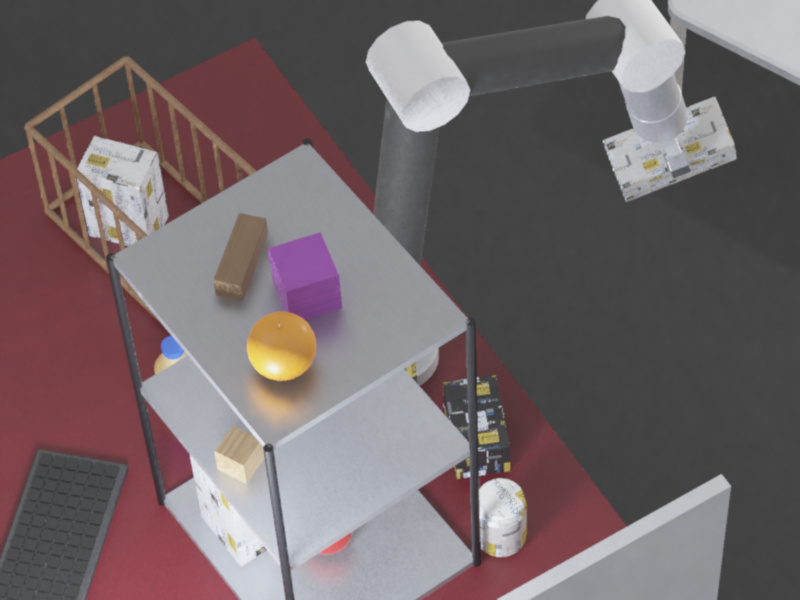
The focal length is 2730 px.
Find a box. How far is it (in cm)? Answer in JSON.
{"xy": [648, 159], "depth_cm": 373.5}
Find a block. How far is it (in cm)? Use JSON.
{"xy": [239, 454], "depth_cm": 337.2}
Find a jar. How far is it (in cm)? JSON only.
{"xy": [502, 517], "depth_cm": 357.8}
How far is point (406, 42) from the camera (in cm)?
334.9
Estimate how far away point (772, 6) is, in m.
4.657
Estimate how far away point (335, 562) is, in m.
3.651
